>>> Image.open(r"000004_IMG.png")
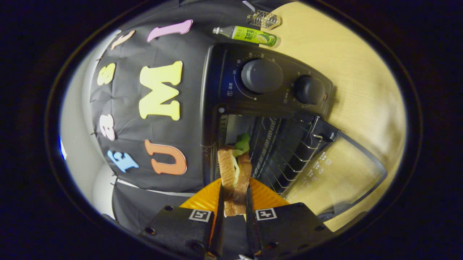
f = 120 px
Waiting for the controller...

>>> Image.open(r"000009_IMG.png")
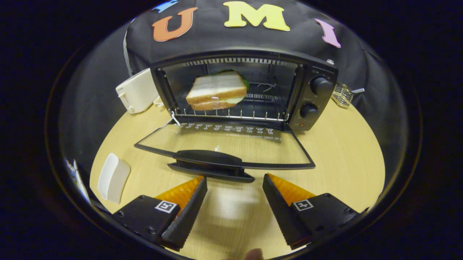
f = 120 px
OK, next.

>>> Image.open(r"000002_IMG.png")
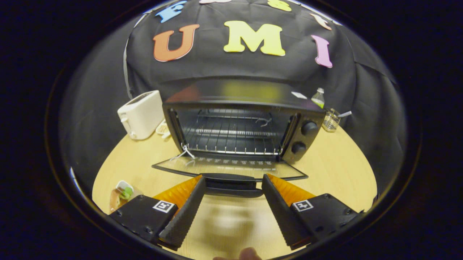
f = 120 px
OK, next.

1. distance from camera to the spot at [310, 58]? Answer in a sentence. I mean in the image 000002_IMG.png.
Relative to the camera, the spot at [310, 58] sits at a depth of 0.458 m.
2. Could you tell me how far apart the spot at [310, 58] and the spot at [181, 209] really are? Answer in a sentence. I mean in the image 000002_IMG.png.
The segment joining the spot at [310, 58] and the spot at [181, 209] has a length of 0.893 m.
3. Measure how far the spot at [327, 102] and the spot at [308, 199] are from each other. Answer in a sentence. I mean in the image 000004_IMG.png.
The Euclidean distance from the spot at [327, 102] to the spot at [308, 199] measures 0.233 m.
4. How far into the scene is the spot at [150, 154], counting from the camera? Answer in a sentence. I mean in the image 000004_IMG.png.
The distance from the camera to the spot at [150, 154] comes out to 0.628 m.
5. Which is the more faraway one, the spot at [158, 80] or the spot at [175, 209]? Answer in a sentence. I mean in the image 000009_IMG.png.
Of the spot at [158, 80] and the spot at [175, 209], the one with the larger depth is the spot at [158, 80].
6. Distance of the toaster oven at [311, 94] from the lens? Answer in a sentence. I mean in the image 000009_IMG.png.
The distance between the lens and the toaster oven at [311, 94] is 0.168 m.
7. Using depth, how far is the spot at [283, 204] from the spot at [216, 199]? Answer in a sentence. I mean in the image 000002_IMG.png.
Taking depth into account, the spot at [283, 204] and the spot at [216, 199] are 0.210 m apart.
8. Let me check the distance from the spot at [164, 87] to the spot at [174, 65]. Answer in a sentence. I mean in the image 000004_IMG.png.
The direct distance between the spot at [164, 87] and the spot at [174, 65] works out to 0.149 m.
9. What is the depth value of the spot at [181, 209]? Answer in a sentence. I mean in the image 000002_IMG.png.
Seen from the camera, the spot at [181, 209] lies at a depth of 0.065 m.
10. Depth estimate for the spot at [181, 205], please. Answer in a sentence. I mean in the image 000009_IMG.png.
In camera coordinates, the spot at [181, 205] has a depth of 0.071 m.
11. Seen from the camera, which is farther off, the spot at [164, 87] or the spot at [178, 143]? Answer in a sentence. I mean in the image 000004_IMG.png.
In terms of distance to the camera, between the spot at [164, 87] and the spot at [178, 143] the larger belongs to the spot at [178, 143].
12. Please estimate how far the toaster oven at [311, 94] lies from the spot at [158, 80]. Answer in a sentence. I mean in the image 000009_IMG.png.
The vector from the toaster oven at [311, 94] to the spot at [158, 80] has a length of 0.299 m.
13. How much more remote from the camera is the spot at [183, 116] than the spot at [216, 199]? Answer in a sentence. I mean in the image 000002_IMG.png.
Depth-wise, the spot at [183, 116] exceeds the spot at [216, 199] by 0.056 m.
